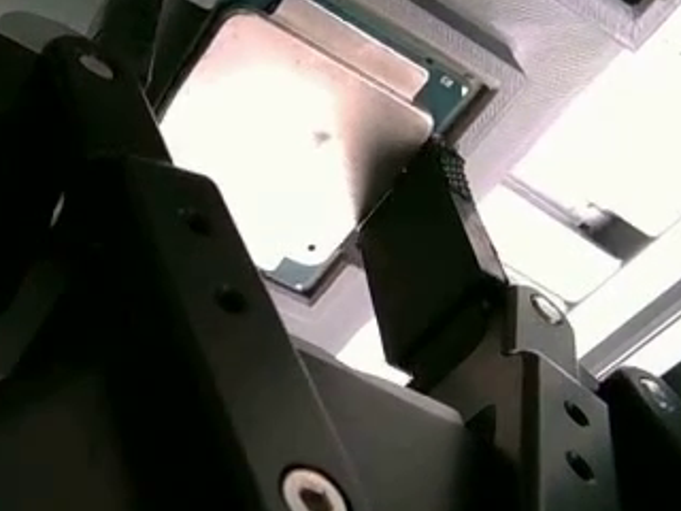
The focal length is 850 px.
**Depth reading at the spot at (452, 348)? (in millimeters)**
135

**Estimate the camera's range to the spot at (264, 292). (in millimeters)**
90

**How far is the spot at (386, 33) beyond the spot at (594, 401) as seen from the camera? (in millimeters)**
27

